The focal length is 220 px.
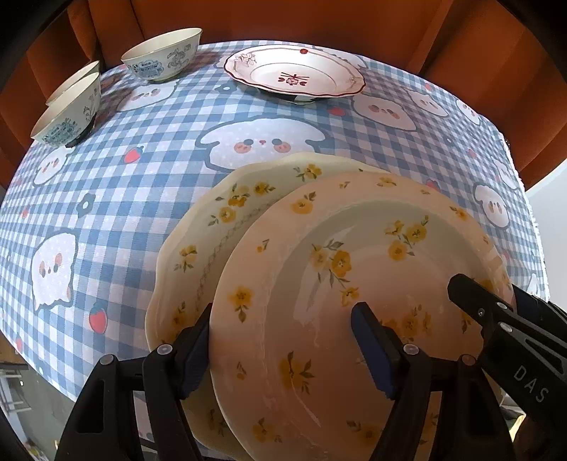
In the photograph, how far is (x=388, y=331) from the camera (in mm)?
84

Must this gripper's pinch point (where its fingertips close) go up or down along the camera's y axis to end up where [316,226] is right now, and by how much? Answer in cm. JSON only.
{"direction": "up", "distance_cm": 4.6}

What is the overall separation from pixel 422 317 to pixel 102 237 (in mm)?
250

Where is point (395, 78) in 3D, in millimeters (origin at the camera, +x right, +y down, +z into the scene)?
(215, -331, 290)

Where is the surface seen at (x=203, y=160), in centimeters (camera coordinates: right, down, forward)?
(-7.2, -7.7, 17.1)

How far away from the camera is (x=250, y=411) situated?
2.89 inches

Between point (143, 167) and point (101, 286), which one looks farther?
point (143, 167)

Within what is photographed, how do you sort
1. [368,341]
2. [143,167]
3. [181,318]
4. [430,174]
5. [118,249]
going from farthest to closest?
[430,174] > [143,167] > [118,249] > [181,318] > [368,341]

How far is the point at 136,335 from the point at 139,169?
146 millimetres

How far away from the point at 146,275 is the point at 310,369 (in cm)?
12.6

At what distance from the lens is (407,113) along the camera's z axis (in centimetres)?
24.4

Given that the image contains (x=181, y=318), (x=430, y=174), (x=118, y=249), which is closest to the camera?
(x=181, y=318)

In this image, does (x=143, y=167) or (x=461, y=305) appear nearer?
(x=461, y=305)

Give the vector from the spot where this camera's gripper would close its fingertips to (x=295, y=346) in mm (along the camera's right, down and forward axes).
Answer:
(5, 14, -30)

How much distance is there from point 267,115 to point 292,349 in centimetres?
21.3

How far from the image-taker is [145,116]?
18.9cm

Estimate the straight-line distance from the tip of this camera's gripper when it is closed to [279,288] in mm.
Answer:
34

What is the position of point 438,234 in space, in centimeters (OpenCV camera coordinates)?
(10.2, -0.9, 12.0)

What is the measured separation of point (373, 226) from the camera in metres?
0.12

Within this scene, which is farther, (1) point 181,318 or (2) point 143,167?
(2) point 143,167

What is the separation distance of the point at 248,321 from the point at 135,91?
1.207 ft

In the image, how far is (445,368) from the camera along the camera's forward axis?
59mm

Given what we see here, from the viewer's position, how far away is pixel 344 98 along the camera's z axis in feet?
0.76

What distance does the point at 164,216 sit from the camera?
0.15 meters

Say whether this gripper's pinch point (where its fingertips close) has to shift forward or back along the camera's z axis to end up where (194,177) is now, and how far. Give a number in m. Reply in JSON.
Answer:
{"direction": "forward", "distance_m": 0.034}

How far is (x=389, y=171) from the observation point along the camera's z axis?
0.19 meters

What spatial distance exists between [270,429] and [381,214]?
128 millimetres
